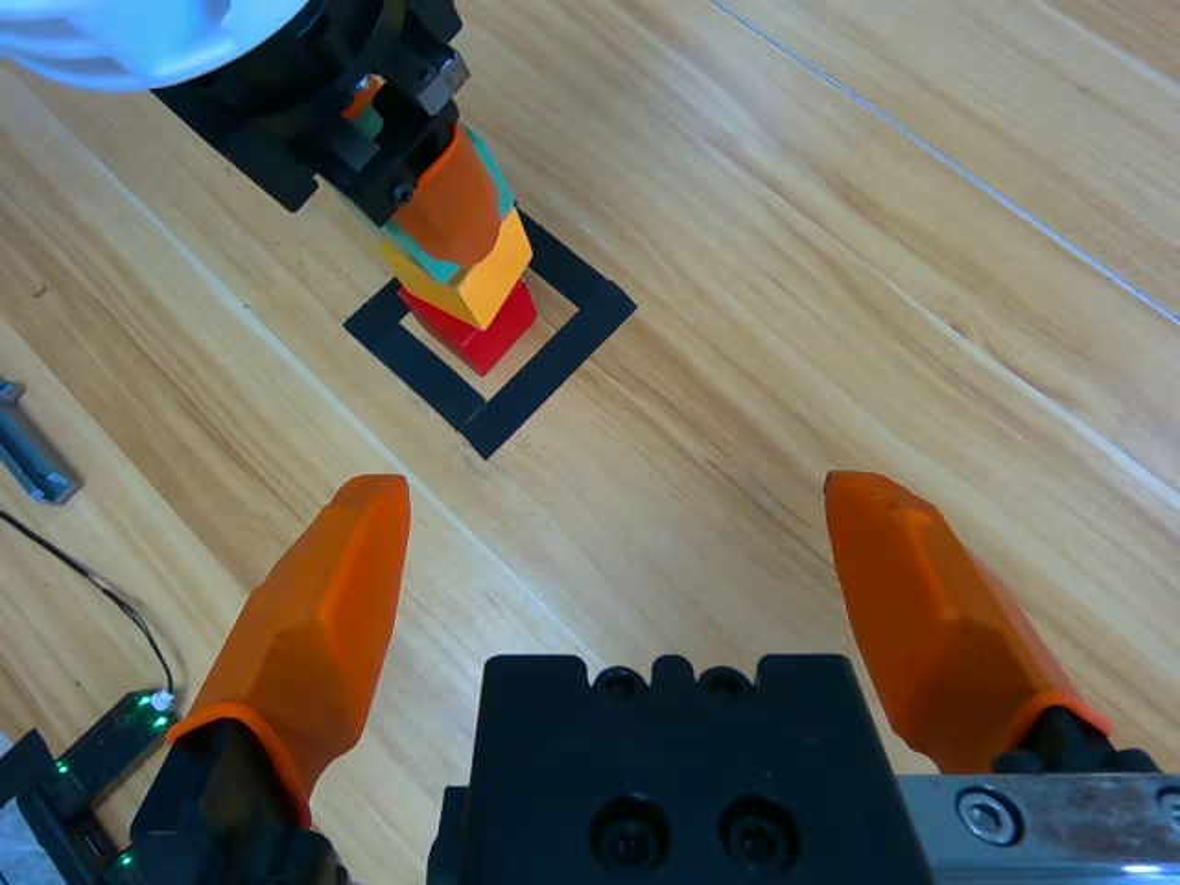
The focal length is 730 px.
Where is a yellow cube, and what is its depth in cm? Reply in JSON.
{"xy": [476, 294], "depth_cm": 27.9}
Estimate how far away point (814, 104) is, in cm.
35.9
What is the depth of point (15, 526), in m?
0.345
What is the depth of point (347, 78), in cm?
15.9
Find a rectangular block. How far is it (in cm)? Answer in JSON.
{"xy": [482, 349], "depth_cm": 32.5}
